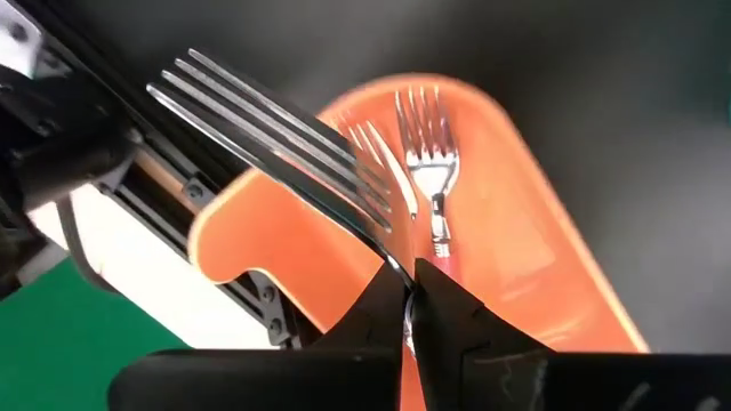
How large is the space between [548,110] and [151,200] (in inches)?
9.96

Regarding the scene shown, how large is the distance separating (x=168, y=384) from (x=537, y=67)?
18.6 centimetres

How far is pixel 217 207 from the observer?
0.496 ft

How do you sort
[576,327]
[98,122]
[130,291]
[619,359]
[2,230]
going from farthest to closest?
[130,291] → [576,327] → [98,122] → [2,230] → [619,359]

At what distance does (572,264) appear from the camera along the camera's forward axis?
20.8 centimetres

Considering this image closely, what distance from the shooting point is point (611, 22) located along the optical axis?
6.12 inches

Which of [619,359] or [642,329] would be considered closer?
[619,359]

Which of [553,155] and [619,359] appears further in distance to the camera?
[553,155]

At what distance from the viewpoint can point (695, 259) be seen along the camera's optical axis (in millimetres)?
201

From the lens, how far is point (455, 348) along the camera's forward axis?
0.06 meters

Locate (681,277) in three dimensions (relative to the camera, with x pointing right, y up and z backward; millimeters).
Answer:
(178, -39, -208)

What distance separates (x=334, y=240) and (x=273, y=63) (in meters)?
0.11

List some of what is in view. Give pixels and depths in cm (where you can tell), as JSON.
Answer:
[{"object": "orange plastic tray", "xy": [537, 244], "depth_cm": 21.0}, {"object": "silver-tined fork", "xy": [275, 131]}]

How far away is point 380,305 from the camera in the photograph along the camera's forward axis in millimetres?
74

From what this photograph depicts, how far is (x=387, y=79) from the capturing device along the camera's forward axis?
18.9cm

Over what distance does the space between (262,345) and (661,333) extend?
29.9cm

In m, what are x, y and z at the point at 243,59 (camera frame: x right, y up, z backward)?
(-0.067, 0.081, -0.199)

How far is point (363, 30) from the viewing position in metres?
0.18
